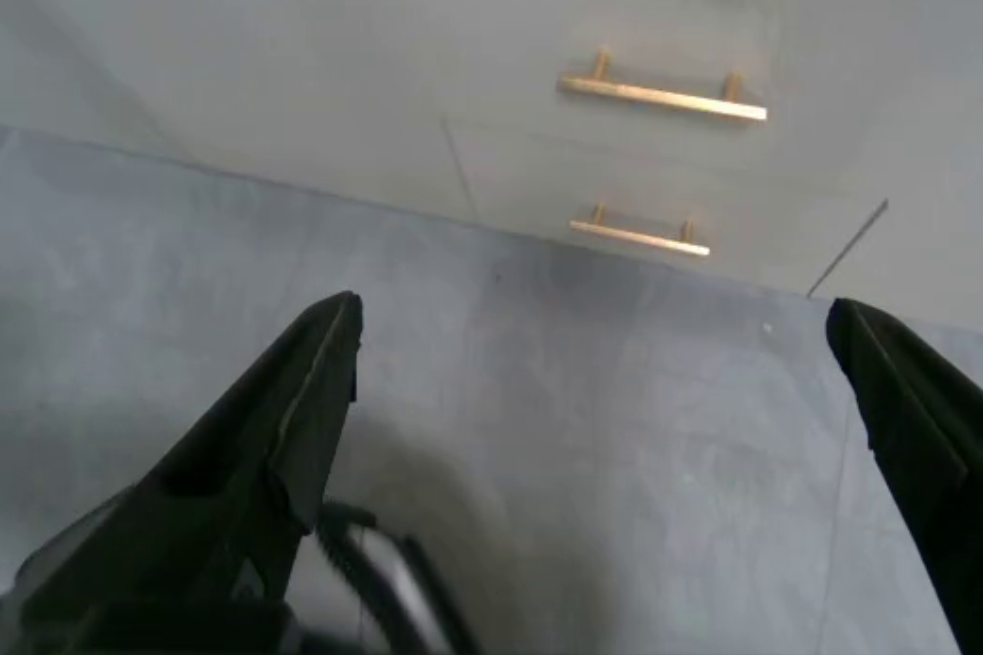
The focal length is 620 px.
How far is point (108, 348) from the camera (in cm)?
87.7
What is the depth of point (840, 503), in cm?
75.5
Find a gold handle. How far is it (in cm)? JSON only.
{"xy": [751, 110], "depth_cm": 47.0}
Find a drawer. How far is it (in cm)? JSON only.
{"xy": [776, 227], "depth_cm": 64.6}
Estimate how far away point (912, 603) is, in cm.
71.3
